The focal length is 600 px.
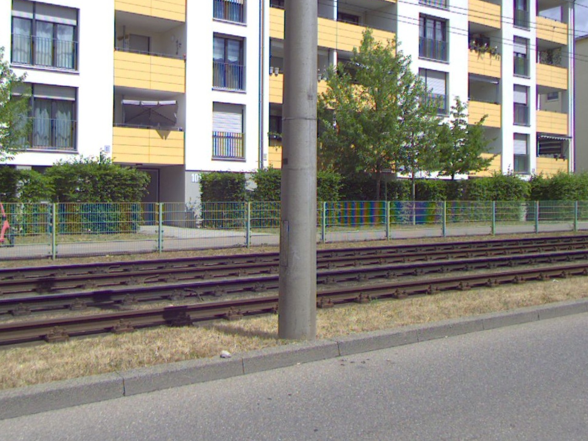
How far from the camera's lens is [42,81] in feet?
63.6

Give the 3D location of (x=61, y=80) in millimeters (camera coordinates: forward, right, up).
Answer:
(19759, -8162, 4708)

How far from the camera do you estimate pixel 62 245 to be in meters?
12.8

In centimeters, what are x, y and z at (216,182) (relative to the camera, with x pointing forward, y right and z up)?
(2139, -281, 133)

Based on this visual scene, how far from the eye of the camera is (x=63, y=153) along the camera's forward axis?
780 inches

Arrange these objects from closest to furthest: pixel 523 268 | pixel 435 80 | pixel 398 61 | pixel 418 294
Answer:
1. pixel 418 294
2. pixel 523 268
3. pixel 398 61
4. pixel 435 80

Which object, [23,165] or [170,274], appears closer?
[170,274]

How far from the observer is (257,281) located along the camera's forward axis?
9682 mm

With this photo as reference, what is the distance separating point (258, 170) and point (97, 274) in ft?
41.5

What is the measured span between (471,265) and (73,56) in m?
14.8

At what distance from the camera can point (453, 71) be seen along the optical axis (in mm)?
33432

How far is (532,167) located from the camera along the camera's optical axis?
38.5 meters

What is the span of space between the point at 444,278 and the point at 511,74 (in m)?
29.7

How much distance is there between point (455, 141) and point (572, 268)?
17791 millimetres

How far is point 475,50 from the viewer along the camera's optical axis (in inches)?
1368

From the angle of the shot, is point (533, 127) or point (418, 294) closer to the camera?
point (418, 294)

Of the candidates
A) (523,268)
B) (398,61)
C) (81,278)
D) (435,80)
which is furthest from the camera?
(435,80)

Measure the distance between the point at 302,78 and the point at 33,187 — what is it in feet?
43.3

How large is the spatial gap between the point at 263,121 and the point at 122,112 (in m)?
6.21

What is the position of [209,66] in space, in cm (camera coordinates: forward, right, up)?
(2355, -341, 599)

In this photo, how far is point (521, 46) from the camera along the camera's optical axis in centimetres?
3771

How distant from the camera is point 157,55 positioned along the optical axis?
2214 centimetres

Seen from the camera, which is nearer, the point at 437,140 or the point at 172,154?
the point at 172,154
